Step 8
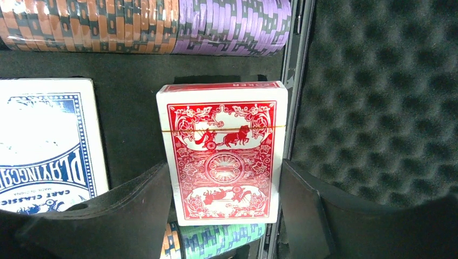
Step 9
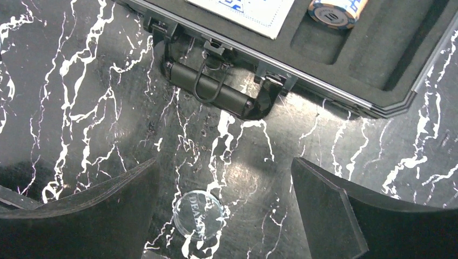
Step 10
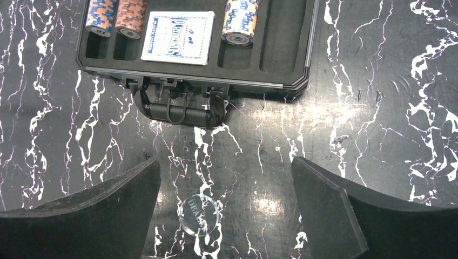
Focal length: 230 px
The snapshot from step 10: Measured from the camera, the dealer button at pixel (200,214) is 0.327 m away.
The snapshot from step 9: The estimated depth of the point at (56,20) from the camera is 0.296 m.
